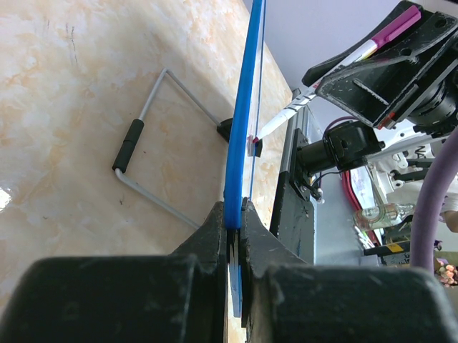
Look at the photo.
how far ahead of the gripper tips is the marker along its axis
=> 150 millimeters
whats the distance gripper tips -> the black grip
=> 136 millimeters
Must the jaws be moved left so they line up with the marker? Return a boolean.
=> False
